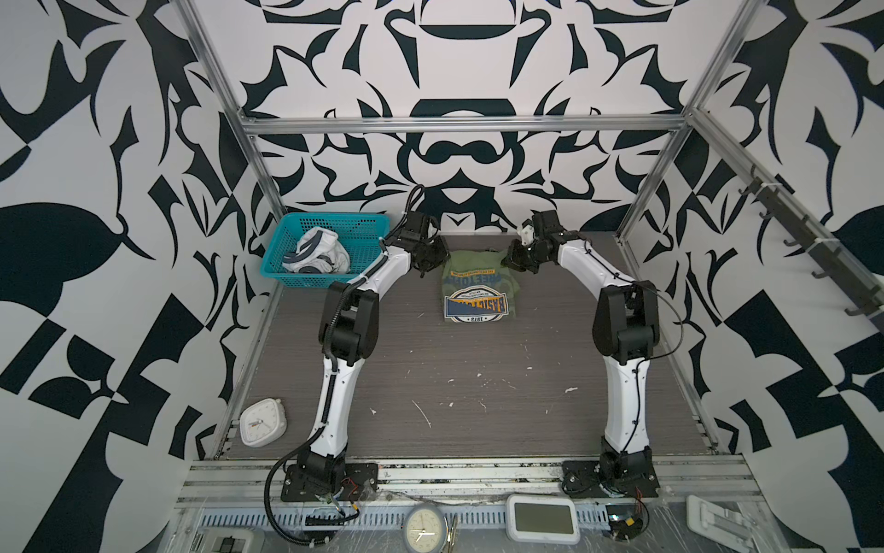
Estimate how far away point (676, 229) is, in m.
1.01
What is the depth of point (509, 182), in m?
1.12
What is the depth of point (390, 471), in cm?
77.2
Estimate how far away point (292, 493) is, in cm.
73.4
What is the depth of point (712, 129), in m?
0.84
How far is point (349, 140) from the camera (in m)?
1.01
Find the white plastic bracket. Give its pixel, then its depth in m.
(707, 520), 0.688 m
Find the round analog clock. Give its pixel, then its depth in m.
(424, 525), 0.669 m
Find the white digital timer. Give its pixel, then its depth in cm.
(529, 519), 67.3 cm
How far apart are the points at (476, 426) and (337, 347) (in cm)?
40.9
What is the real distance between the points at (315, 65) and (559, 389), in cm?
100.9
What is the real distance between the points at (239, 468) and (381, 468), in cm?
32.1
